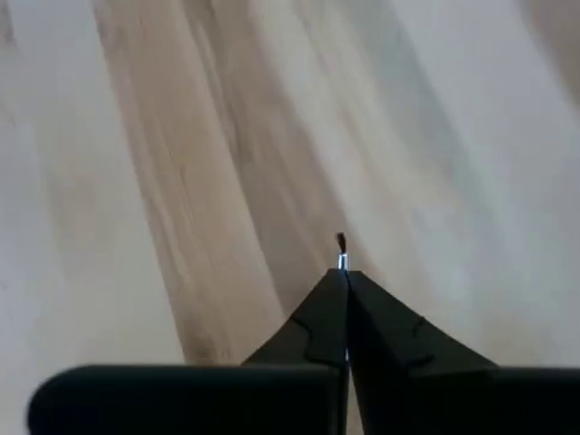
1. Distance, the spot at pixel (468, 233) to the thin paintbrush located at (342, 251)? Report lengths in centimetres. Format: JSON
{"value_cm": 4.6}
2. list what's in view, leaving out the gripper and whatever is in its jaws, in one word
surface
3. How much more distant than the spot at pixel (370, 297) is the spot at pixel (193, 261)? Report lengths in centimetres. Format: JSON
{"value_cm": 7.3}
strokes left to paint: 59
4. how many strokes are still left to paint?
59 strokes
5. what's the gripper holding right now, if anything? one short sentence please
it's holding a thin object with a shiny band and a dark tip, like a fine brush.
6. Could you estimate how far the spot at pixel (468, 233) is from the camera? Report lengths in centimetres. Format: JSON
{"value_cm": 13.9}
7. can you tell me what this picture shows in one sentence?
a black gripper has a slim, dark-tipped object between its jaws above a pale wood-grain surface.
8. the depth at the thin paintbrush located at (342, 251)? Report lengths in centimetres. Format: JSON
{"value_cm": 14.7}
